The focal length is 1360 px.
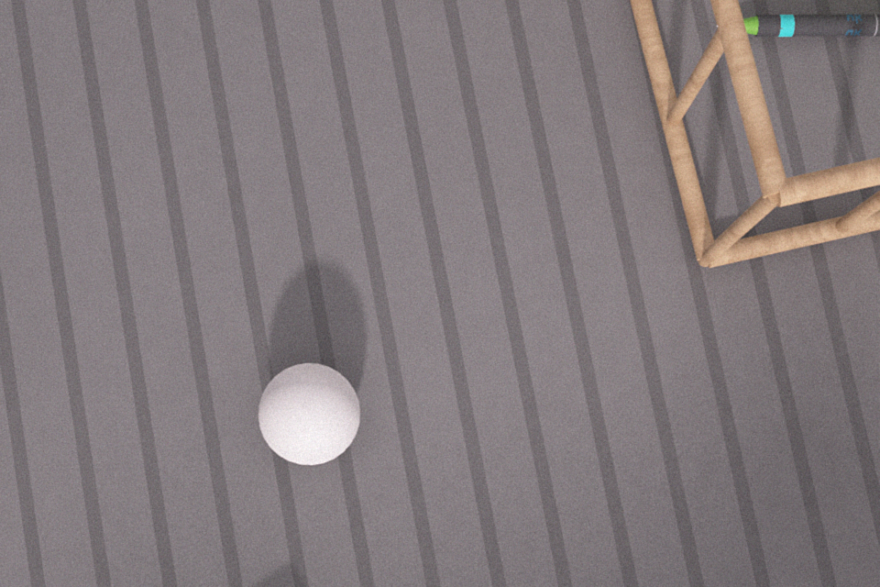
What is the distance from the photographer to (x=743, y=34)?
15.44 inches

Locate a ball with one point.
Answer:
(309,414)

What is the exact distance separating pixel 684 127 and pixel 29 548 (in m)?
0.279

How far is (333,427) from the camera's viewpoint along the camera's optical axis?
456mm

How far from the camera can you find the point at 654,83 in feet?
1.636

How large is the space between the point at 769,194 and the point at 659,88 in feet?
0.394

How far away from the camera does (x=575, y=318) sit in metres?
0.493

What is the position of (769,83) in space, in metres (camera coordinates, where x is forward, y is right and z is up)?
(0.506, 0.123, 0.078)

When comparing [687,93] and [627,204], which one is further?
[627,204]

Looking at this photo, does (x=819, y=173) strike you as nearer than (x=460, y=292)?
Yes

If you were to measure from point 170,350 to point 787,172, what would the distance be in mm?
235

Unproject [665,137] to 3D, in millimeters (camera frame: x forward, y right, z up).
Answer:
(497, 83, 57)

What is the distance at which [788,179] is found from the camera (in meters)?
0.387

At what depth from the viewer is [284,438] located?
0.456m

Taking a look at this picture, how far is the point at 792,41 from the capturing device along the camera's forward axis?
508 millimetres

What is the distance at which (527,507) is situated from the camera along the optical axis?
0.483m

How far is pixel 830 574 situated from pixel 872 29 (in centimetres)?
19.9

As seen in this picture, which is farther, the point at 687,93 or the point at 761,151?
the point at 687,93
